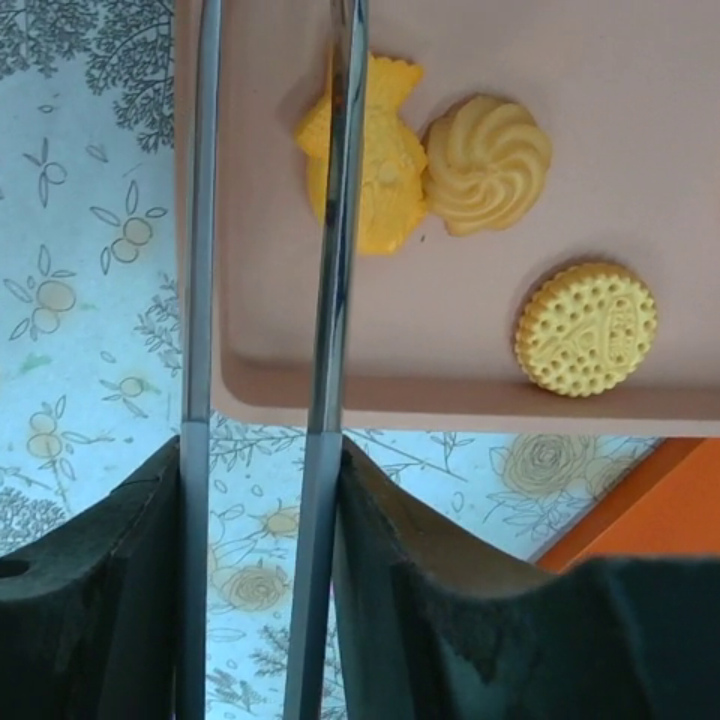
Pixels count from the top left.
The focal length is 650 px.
Q: Seen from the wrist camera, is moving the swirl located at <489, 150> toward the tray located at <630, 74> a move to the right or to the left?
A: right
Q: are the fingers sitting to the left of the round cookie located at <587, 323>? Yes or no?
A: yes
Q: Up or down in the image: which way must the swirl located at <489, 150> move to reach the round cookie located at <587, 323>?
A: down
Q: Ignoring horizontal offset, is the round cookie located at <587, 323> down or up from the tray located at <630, 74> in the frame?
A: down
